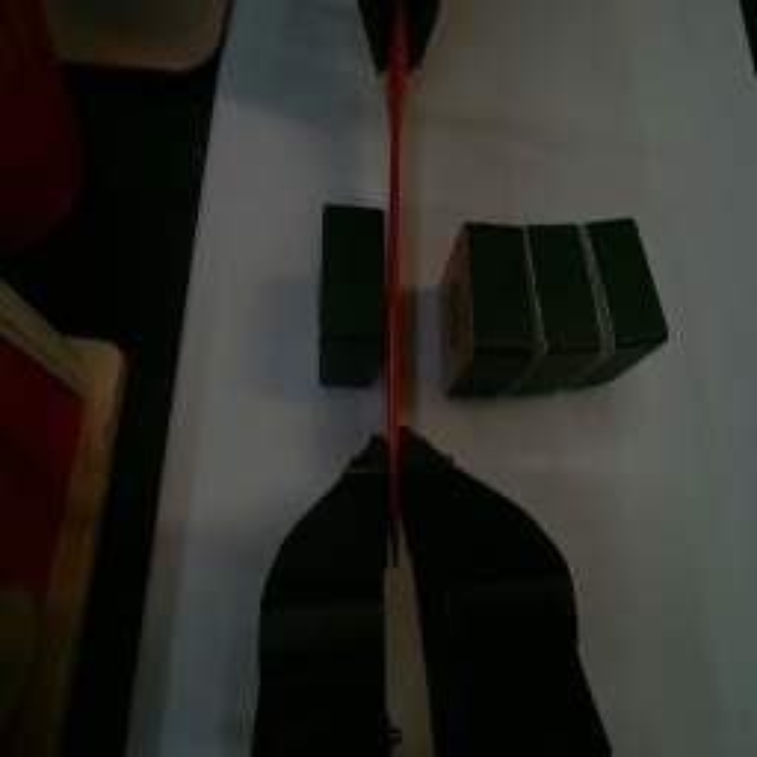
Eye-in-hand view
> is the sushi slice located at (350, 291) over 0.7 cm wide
yes
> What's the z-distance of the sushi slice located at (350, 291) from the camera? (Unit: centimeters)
approx. 13.0 cm
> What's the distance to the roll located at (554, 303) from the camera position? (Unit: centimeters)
approx. 13.2 cm
